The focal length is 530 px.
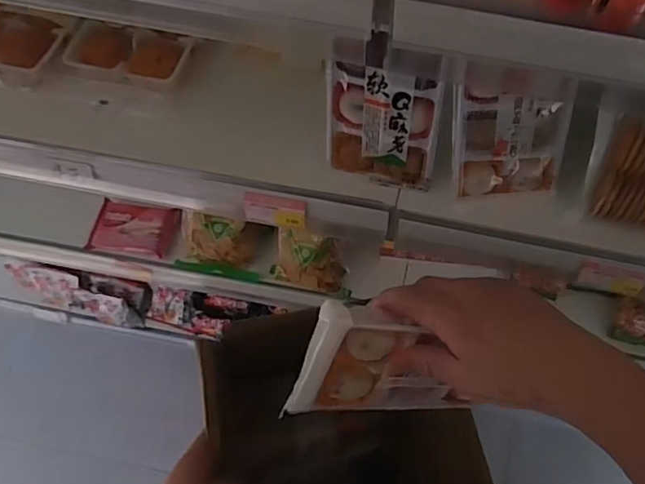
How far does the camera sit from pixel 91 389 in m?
1.767

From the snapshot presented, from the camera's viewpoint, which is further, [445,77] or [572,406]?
[445,77]

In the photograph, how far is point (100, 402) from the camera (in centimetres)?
176.3

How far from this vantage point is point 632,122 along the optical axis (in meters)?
0.460

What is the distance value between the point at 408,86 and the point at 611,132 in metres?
0.202

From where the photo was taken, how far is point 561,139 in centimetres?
50.9

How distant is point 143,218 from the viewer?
1069 mm

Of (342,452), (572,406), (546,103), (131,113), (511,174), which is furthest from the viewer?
(342,452)

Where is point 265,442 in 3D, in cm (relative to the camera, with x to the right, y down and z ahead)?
(-6.2, 24.2, 67.1)

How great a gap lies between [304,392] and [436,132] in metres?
0.287

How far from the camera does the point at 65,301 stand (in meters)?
1.569

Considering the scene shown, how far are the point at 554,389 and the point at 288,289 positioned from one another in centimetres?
69.6

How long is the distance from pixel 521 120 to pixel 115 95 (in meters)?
0.464

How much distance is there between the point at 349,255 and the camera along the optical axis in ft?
3.112

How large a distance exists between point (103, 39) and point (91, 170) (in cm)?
15.5

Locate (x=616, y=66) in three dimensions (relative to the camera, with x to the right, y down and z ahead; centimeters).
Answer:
(26.5, -15.9, 44.0)

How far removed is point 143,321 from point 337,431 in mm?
957

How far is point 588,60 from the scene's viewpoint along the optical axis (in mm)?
449

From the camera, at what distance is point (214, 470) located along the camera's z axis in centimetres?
50.5

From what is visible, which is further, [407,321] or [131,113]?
[131,113]

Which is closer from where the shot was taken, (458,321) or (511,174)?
(458,321)

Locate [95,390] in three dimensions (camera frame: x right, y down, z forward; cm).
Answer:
(-65.3, 44.5, 176.5)

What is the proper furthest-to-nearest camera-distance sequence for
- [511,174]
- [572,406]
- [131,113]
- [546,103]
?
[131,113] → [511,174] → [546,103] → [572,406]
